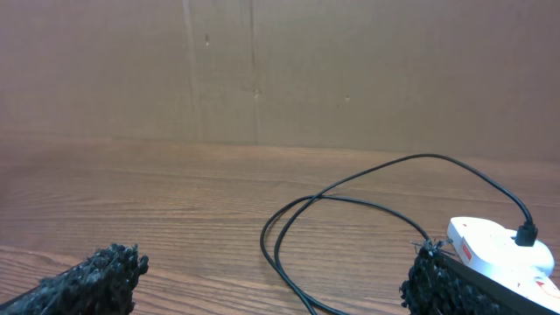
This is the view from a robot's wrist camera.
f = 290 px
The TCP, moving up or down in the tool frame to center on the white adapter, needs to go 12.6 cm down.
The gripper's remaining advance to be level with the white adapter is 12.1 cm.
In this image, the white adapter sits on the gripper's right.
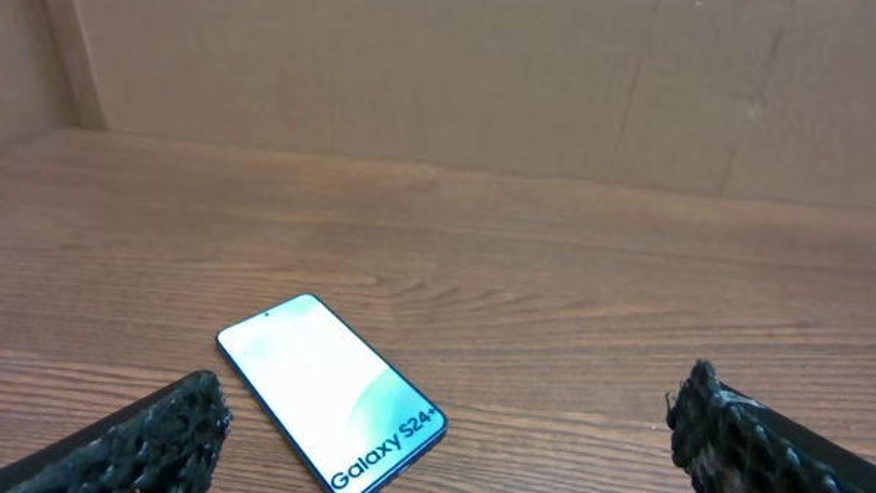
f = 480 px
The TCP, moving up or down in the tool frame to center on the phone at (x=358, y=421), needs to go 14.5 cm down.
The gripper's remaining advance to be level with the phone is 12.4 cm.
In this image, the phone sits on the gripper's left.
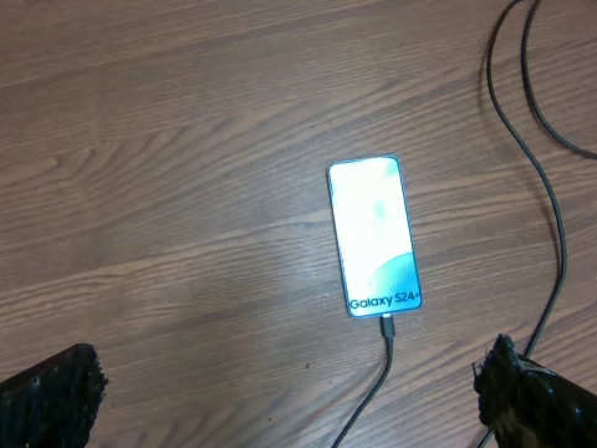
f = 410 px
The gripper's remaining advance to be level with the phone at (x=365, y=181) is 32.1 cm.
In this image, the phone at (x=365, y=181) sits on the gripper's right.
